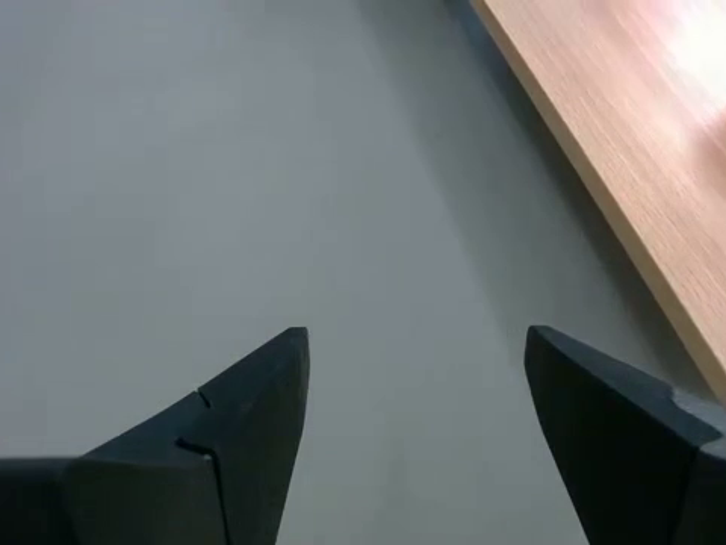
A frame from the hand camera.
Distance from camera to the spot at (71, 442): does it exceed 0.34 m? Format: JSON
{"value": false}

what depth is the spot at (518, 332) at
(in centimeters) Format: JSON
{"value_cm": 23.3}

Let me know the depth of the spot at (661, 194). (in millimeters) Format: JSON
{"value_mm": 214}

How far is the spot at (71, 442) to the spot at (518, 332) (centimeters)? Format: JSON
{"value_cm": 20.4}

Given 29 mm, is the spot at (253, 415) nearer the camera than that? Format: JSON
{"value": false}

